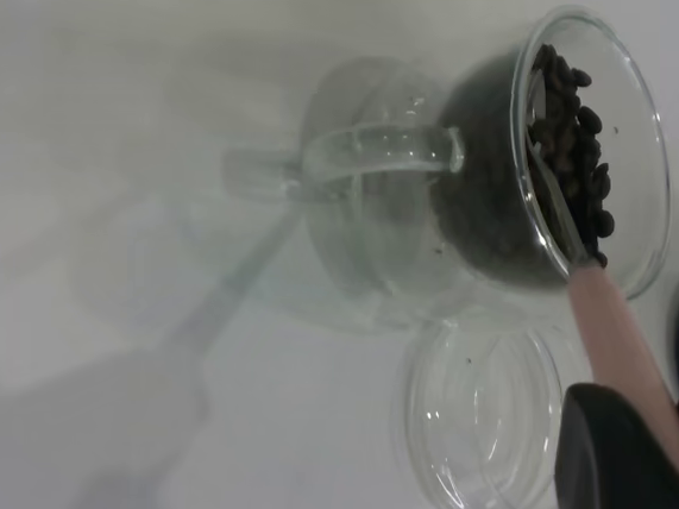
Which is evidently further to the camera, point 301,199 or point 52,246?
point 301,199

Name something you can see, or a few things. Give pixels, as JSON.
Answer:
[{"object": "handle", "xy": [624, 362]}]

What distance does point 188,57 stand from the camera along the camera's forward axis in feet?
0.753

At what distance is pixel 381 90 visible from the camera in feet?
0.935

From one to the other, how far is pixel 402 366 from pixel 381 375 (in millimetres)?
12

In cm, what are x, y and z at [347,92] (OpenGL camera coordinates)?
(0.3, 6.0, -27.3)

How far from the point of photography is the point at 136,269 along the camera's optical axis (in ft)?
0.689

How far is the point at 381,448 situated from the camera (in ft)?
0.861

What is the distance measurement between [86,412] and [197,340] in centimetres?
3.8

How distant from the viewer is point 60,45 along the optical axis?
0.204m

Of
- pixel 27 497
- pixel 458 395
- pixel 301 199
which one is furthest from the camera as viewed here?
pixel 458 395

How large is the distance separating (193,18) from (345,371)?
0.127 meters

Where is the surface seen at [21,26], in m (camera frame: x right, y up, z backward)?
(-0.083, 0.060, -0.198)

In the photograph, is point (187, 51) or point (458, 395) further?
point (458, 395)

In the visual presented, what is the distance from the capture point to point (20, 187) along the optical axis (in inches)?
7.58

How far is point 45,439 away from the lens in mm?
189

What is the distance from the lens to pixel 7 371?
7.28 inches

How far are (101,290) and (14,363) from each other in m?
0.029
